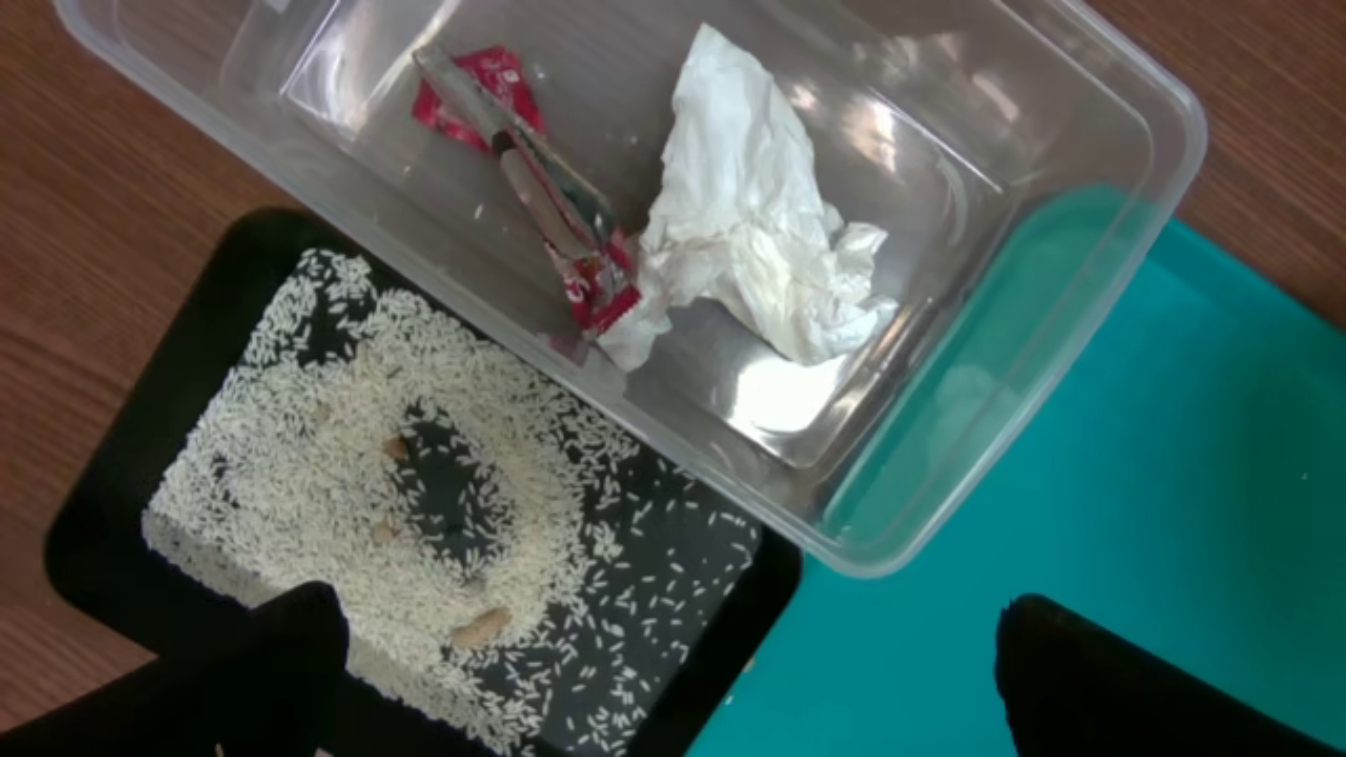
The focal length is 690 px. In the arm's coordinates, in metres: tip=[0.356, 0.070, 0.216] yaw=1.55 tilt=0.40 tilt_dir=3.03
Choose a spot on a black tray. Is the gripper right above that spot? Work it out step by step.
Black tray: pixel (114, 579)
Spot straight below the gripper: (653, 427)
Error right in the picture: about -0.236 m
Error up in the picture: about -0.068 m
Picture right, in the arm's axes = (cos(yaw), sin(yaw)) = (cos(1.55), sin(1.55)) = (0.021, 1.000)
Picture up, in the arm's axes = (-sin(yaw), cos(yaw)) = (-1.000, 0.021)
Move = error right * picture right + error up * picture up = -0.236 * (0.021, 1.000) + (-0.068) * (-1.000, 0.021) = (0.063, -0.237) m
New position = tip + move = (0.356, 0.070) + (0.063, -0.237) = (0.419, -0.167) m
Distance to move = sqrt(0.063^2 + (-0.237)^2) = 0.245 m
Lined up (within 0.02 m)? 0.245 >= 0.02, so no
